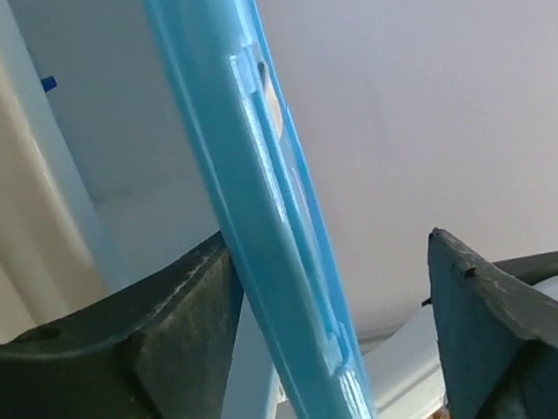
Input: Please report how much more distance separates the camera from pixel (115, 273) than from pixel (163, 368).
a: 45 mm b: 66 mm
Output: a
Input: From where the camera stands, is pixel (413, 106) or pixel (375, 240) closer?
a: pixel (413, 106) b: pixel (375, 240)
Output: a
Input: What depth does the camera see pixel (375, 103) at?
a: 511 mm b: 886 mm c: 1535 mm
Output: a
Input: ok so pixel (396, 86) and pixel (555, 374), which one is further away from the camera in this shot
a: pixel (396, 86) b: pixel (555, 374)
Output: a
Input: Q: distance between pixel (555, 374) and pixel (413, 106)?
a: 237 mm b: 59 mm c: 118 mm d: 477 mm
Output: d
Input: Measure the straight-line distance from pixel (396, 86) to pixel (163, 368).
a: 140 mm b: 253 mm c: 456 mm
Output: c
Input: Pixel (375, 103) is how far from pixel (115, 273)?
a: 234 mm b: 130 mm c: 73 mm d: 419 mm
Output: d
